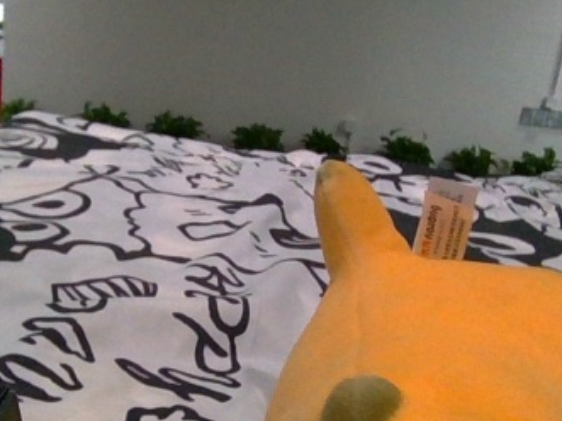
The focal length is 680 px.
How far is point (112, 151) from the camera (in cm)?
109.1
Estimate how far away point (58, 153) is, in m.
1.041
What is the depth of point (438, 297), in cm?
21.3
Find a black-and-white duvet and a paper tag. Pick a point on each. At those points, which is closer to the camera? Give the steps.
Black-and-white duvet: at (121, 274), depth ≈ 56.6 cm
Paper tag: at (449, 197), depth ≈ 27.5 cm
Comparison: 27.5 < 56.6
Closer to the camera: paper tag
